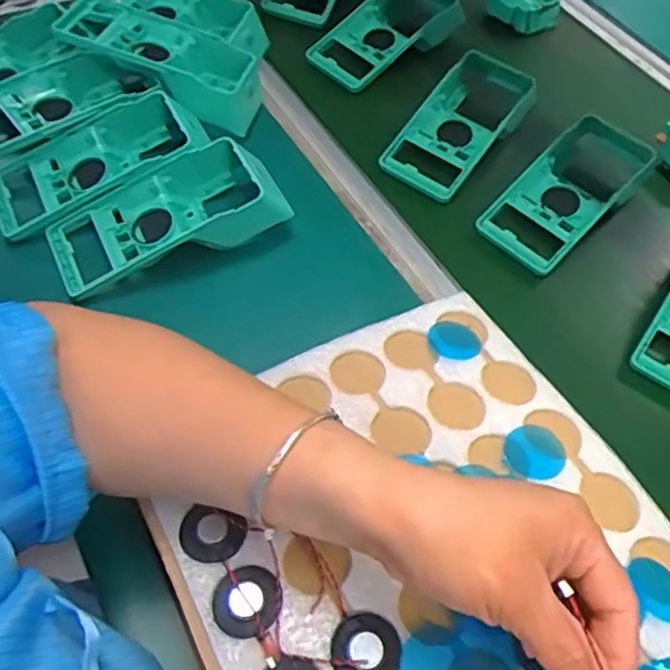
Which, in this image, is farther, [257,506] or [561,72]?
[561,72]

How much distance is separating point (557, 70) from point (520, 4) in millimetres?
94

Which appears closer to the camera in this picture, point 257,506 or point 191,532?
point 257,506

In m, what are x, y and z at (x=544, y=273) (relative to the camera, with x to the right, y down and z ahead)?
(0.186, -0.054, 0.599)

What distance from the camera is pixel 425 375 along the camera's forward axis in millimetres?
421

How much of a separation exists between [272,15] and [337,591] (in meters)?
0.685

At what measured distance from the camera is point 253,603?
33.3 cm

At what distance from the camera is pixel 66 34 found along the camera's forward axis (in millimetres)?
632

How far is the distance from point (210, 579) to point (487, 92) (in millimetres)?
608

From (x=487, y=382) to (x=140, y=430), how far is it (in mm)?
216

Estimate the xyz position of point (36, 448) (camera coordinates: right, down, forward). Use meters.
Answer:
(-0.139, 0.053, 0.318)

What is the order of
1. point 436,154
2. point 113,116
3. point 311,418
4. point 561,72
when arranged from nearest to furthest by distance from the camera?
point 311,418 < point 113,116 < point 436,154 < point 561,72

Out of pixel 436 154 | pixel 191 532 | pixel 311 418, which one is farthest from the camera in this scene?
pixel 436 154

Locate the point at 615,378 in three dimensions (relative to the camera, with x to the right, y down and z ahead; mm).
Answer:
(225, 35, 542)

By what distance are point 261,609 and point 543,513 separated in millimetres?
150

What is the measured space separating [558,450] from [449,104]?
1.443 feet

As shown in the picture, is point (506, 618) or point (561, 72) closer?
point (506, 618)

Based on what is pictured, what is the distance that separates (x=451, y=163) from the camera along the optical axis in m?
0.657

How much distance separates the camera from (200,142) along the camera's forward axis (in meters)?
0.572

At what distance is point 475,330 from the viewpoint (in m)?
0.450

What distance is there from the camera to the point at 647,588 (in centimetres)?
35.4

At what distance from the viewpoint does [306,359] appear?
0.423 metres

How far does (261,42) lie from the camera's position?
0.729 m
